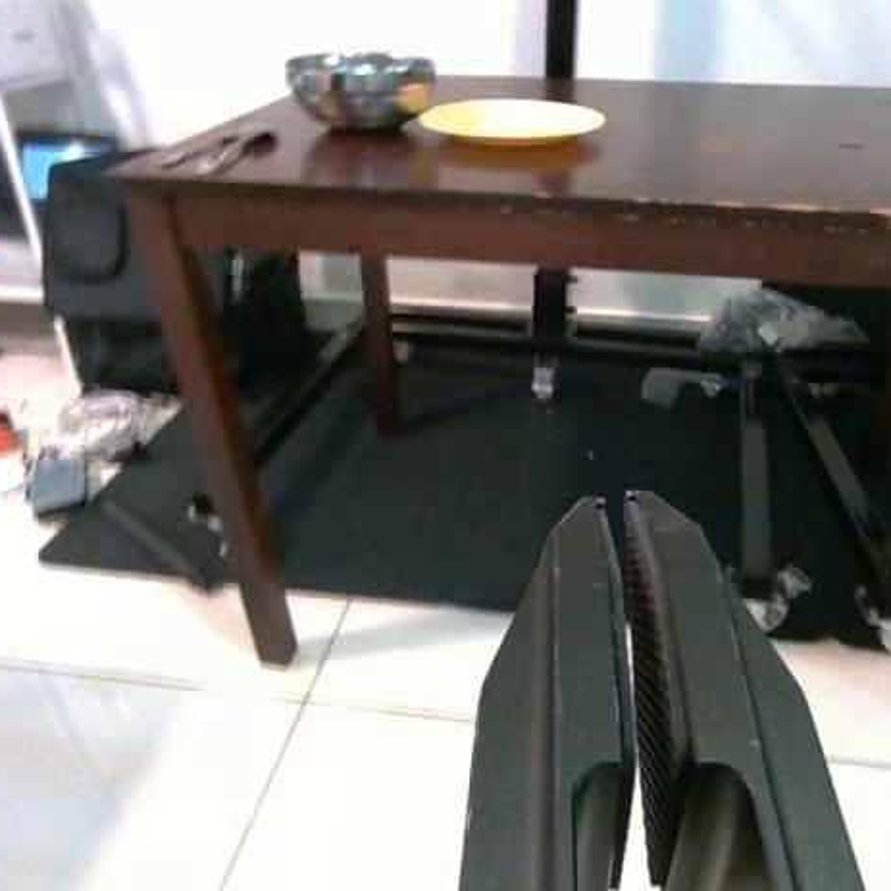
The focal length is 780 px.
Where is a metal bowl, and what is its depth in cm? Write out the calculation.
Location: (358, 87)
Edge pixels: (291, 91), (432, 91)
Size in pixels = 432 - 291 = 141 px
Physical size ≈ 14.5 cm
Distance from the camera = focal length * physical size / size in pixels = 780 * 14.5 / 141 = 80.2 cm
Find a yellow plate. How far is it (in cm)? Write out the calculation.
Location: (512, 118)
Edge pixels: (416, 123), (605, 123)
Size in pixels = 605 - 416 = 189 px
Physical size ≈ 20.7 cm
Distance from the camera = focal length * physical size / size in pixels = 780 * 20.7 / 189 = 85.4 cm
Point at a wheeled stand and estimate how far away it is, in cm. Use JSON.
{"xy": [851, 491], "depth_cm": 117.8}
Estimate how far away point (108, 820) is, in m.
0.856
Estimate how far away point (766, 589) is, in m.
1.030
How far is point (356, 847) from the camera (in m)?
0.819
